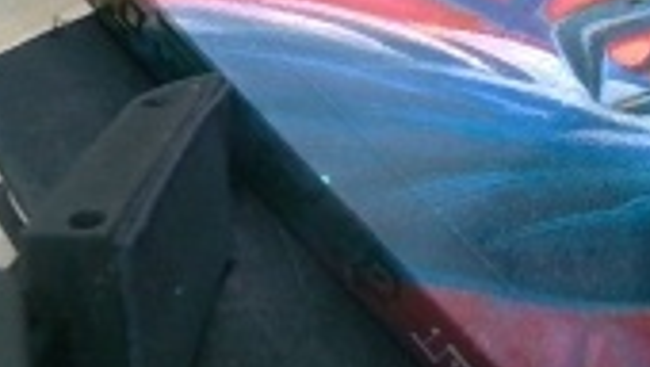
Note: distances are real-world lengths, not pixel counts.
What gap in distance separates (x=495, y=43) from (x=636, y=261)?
0.030 m

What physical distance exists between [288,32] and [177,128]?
0.019 meters

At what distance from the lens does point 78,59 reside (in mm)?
112

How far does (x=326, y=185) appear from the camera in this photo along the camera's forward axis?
3.48 inches

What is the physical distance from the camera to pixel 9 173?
0.109 meters

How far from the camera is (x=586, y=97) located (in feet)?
0.318

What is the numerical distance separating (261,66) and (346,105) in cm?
1.0

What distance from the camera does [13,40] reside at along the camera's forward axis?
160mm

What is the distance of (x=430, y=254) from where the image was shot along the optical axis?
86mm

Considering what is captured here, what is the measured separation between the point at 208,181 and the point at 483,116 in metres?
0.032

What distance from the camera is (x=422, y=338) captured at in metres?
0.102

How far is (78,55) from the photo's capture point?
0.362 ft

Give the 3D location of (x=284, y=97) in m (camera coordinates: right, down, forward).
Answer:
(-0.004, -0.010, 0.091)

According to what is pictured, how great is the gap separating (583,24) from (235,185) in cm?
4.7

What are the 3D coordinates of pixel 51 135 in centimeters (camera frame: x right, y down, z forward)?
(-3.6, -0.7, 11.3)

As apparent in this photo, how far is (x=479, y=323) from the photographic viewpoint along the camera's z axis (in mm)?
94

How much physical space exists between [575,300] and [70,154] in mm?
66

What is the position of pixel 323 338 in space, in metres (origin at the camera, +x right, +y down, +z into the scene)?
(0.000, 0.019, 0.107)

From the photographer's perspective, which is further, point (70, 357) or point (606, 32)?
point (606, 32)

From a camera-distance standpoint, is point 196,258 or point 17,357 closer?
point 17,357

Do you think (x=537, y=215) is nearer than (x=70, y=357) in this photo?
No
